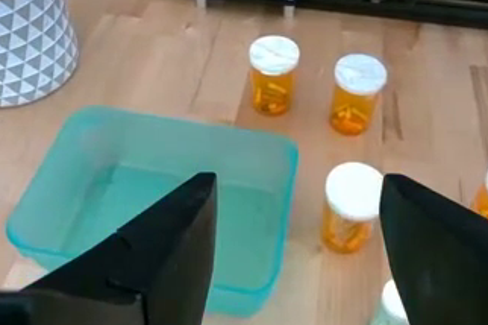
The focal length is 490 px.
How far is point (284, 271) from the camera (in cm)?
38.2
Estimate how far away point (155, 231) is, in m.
0.077
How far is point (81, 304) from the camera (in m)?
0.044
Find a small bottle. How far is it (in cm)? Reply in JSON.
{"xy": [359, 70], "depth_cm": 43.5}
